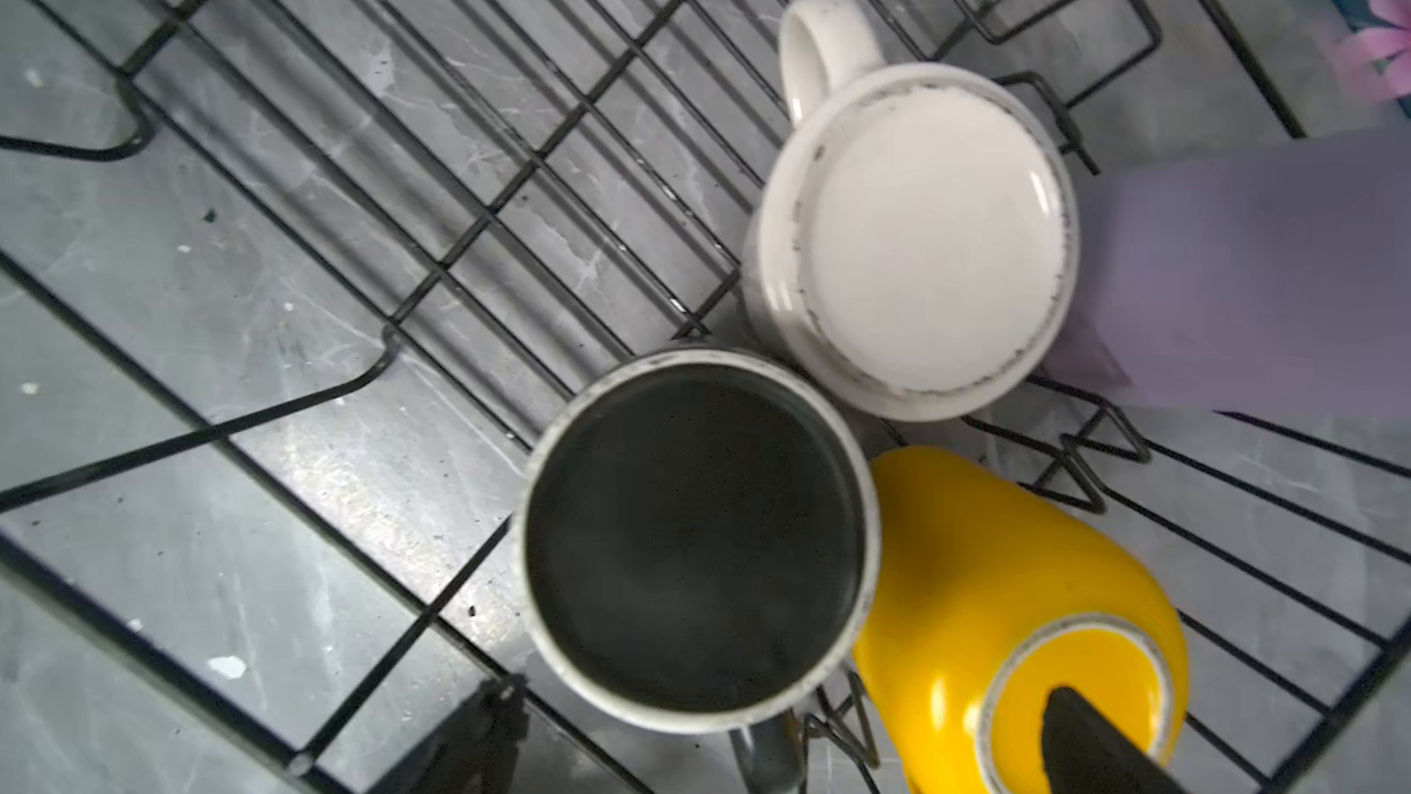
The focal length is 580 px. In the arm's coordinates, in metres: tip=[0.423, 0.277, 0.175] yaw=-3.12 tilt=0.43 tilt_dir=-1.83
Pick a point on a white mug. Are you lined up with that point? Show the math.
White mug: at (917, 245)
Spot straight below the gripper: (745, 619)
Offset right in the image: about 0.043 m
Offset up in the image: about 0.079 m
Image right, in the arm's axes = (cos(yaw), sin(yaw)) = (cos(-3.12), sin(-3.12)) = (-1.000, -0.022)
Image up, in the arm's axes = (-sin(yaw), cos(yaw)) = (0.022, -1.000)
Move = offset right * image right + offset up * image up = 0.043 * (-1.000, -0.022) + 0.079 * (0.022, -1.000) = (-0.041, -0.080) m
Goal = tip + move = (0.423, 0.277) + (-0.041, -0.080) = (0.382, 0.197) m
Distance to move = sqrt((-0.041)^2 + (-0.080)^2) = 0.090 m
Lined up (within 0.02 m)? 0.090 >= 0.02, so no
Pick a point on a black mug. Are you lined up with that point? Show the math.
Black mug: at (692, 540)
Spot straight below the gripper: (745, 619)
Offset right in the image: about -0.012 m
Offset up in the image: about 0.017 m
Image right, in the arm's axes = (cos(yaw), sin(yaw)) = (cos(-3.12), sin(-3.12)) = (-1.000, -0.022)
Image up, in the arm's axes = (-sin(yaw), cos(yaw)) = (0.022, -1.000)
Move = offset right * image right + offset up * image up = -0.012 * (-1.000, -0.022) + 0.017 * (0.022, -1.000) = (0.012, -0.017) m
Goal = tip + move = (0.423, 0.277) + (0.012, -0.017) = (0.435, 0.260) m
Distance to move = sqrt(0.012^2 + (-0.017)^2) = 0.021 m
Lined up (within 0.02 m)? 0.021 >= 0.02, so no
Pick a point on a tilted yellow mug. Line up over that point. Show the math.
Tilted yellow mug: at (980, 603)
Spot straight below the gripper: (745, 619)
Offset right in the image: about 0.056 m
Offset up in the image: about -0.001 m
Image right, in the arm's axes = (cos(yaw), sin(yaw)) = (cos(-3.12), sin(-3.12)) = (-1.000, -0.022)
Image up, in the arm's axes = (-sin(yaw), cos(yaw)) = (0.022, -1.000)
Move = offset right * image right + offset up * image up = 0.056 * (-1.000, -0.022) + (-0.001) * (0.022, -1.000) = (-0.056, 0.000) m
Goal = tip + move = (0.423, 0.277) + (-0.056, 0.000) = (0.367, 0.277) m
Distance to move = sqrt((-0.056)^2 + 0.000^2) = 0.056 m
Already lined up (within 0.02 m)? 0.056 >= 0.02, so no
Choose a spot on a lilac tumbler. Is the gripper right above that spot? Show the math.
Lilac tumbler: at (1294, 271)
Spot straight below the gripper: (745, 619)
Offset right in the image: about 0.135 m
Offset up in the image: about 0.073 m
Image right, in the arm's axes = (cos(yaw), sin(yaw)) = (cos(-3.12), sin(-3.12)) = (-1.000, -0.022)
Image up, in the arm's axes = (-sin(yaw), cos(yaw)) = (0.022, -1.000)
Move = offset right * image right + offset up * image up = 0.135 * (-1.000, -0.022) + 0.073 * (0.022, -1.000) = (-0.133, -0.076) m
Goal = tip + move = (0.423, 0.277) + (-0.133, -0.076) = (0.290, 0.201) m
Distance to move = sqrt((-0.133)^2 + (-0.076)^2) = 0.153 m
Lined up (within 0.02 m)? 0.153 >= 0.02, so no
